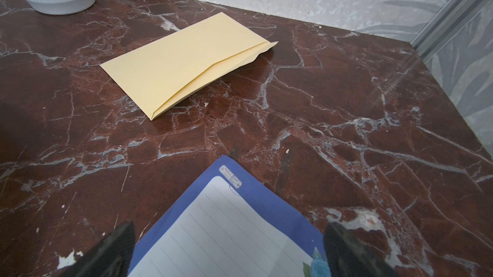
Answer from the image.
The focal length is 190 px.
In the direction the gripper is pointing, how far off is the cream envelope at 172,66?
193 mm or so.

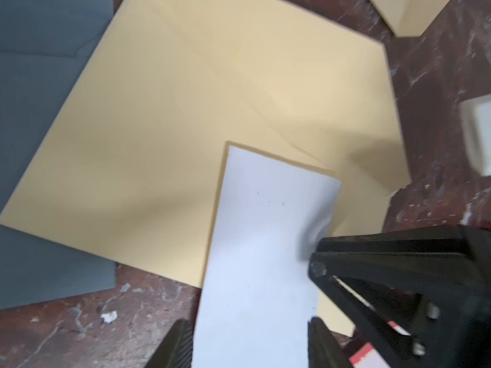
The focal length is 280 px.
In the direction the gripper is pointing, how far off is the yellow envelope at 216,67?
93 mm or so.

